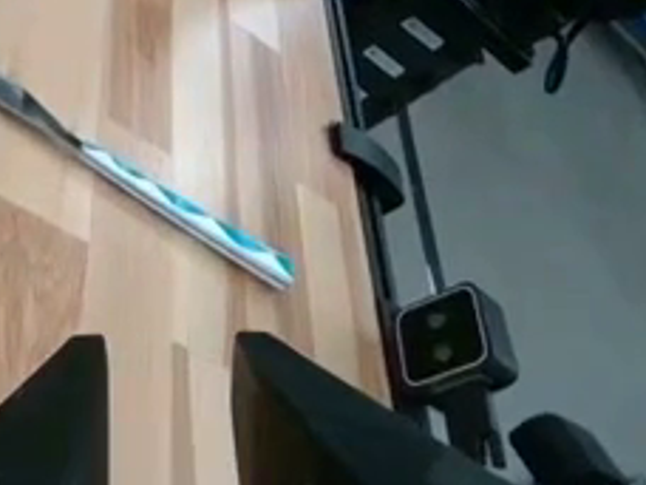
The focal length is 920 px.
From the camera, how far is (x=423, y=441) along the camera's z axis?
82 millimetres

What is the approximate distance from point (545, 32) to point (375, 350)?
504mm

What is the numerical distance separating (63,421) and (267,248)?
0.36 metres

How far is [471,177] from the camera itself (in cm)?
311.8

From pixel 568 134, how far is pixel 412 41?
3.42 m

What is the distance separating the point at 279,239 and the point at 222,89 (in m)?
0.09

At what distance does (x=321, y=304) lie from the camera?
464 millimetres

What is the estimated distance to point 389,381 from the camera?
0.48 metres

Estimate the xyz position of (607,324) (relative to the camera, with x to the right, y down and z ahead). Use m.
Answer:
(0.906, 0.269, 3.351)

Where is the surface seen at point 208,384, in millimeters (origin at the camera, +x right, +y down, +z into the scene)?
(-46, 56, 368)

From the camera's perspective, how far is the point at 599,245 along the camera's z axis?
12.243ft

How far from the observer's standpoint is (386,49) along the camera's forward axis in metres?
0.86

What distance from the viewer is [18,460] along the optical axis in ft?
0.23

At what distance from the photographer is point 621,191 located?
430.3 cm

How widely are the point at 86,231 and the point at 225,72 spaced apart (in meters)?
0.18

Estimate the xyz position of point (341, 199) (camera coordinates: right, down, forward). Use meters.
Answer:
(0.008, -0.024, 0.534)

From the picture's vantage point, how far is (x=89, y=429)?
78 millimetres
